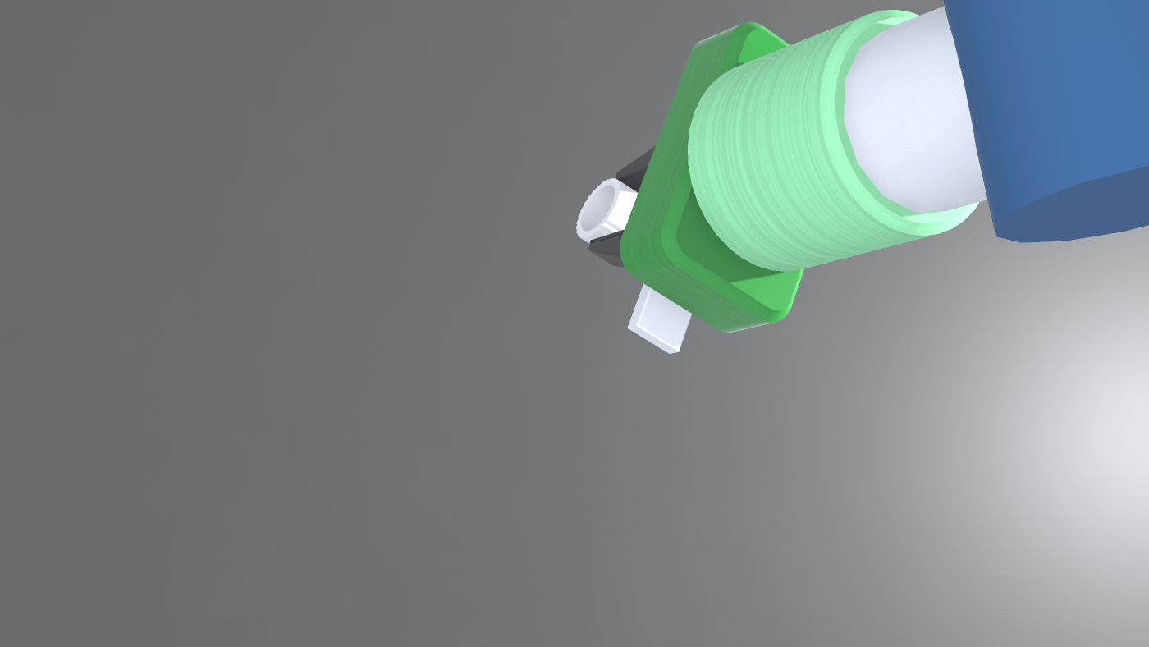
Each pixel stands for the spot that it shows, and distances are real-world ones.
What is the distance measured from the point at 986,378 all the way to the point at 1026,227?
542 mm

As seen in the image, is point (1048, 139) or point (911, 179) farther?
point (911, 179)

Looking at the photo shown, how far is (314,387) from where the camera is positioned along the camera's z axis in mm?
1078

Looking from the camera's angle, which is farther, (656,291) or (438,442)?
(438,442)

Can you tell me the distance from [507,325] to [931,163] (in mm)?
524

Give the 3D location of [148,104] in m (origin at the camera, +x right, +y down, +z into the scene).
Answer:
(-0.219, -0.112, 1.107)

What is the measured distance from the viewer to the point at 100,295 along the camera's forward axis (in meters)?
1.08

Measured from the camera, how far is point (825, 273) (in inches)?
43.22

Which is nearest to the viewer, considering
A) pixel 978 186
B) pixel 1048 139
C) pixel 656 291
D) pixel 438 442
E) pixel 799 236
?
pixel 1048 139

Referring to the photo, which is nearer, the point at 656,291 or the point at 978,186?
the point at 978,186

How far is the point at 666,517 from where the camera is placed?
1069mm

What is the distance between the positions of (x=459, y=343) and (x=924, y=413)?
0.777 ft

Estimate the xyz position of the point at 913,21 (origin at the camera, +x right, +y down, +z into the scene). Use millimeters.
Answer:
(94, -84, 597)

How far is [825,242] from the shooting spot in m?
0.63

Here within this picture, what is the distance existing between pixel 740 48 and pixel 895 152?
0.333 feet

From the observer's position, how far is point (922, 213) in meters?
0.61

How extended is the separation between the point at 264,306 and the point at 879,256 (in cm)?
31.4

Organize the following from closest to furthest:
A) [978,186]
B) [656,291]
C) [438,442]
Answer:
[978,186] < [656,291] < [438,442]

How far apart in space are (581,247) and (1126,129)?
1.949 feet

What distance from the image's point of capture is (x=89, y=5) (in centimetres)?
111.8

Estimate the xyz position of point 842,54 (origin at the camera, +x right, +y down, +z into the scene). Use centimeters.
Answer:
(7.5, -7.5, 60.4)

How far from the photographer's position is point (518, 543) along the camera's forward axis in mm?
1064

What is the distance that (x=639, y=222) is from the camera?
0.67 meters
